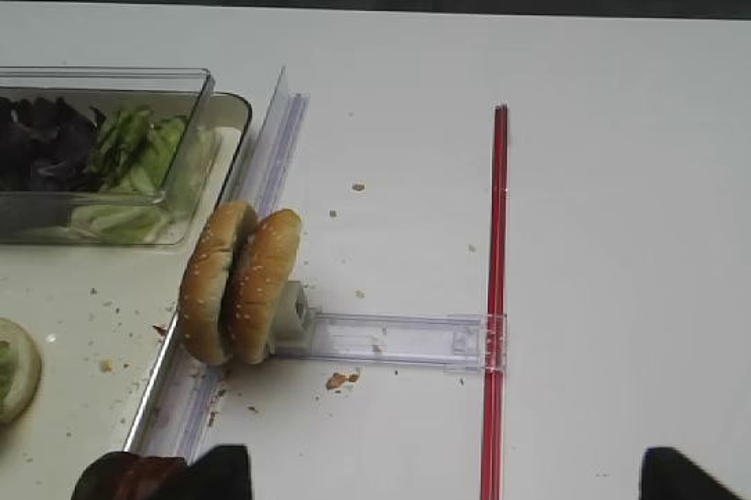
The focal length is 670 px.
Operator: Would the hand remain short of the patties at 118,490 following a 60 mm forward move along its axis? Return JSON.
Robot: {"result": true}
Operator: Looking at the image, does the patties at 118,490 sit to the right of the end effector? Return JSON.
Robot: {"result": false}
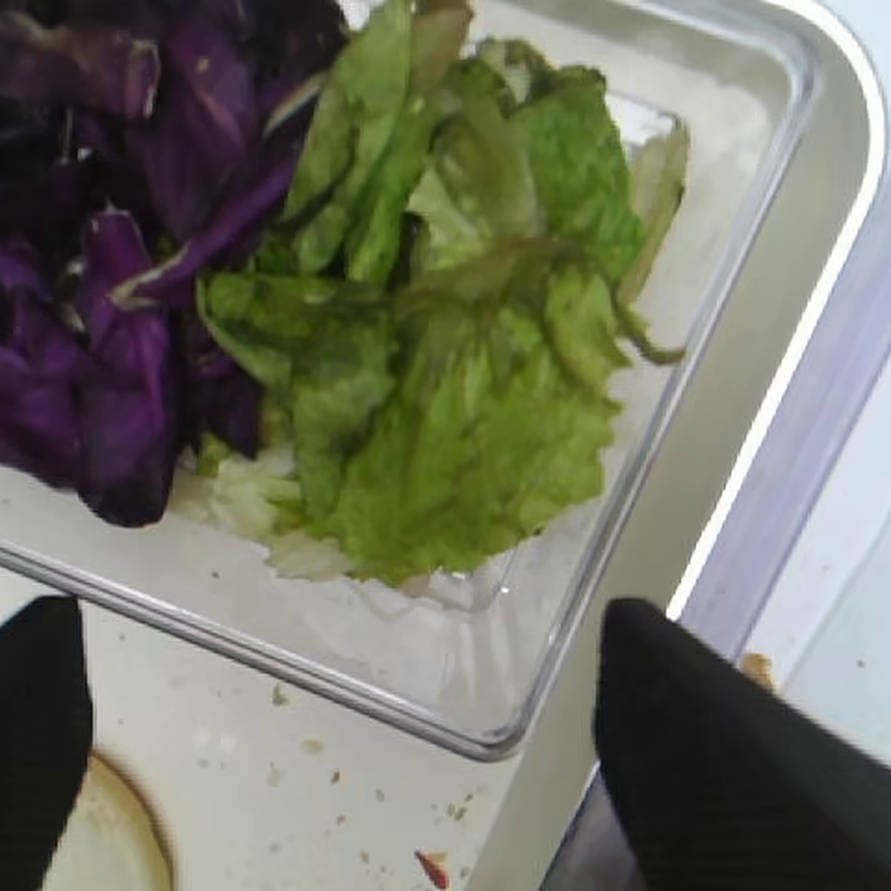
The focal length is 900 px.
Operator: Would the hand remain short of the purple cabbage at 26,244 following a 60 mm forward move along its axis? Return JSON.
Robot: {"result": true}
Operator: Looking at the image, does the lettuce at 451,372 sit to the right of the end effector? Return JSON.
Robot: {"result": true}
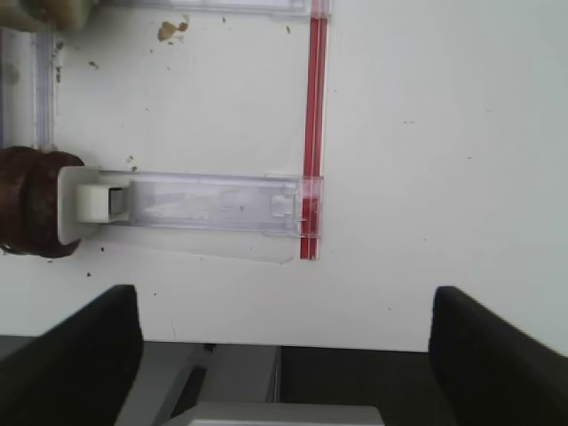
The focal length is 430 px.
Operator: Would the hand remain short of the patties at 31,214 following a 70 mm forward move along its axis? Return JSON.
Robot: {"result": true}
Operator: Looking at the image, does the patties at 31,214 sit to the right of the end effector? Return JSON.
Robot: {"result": false}
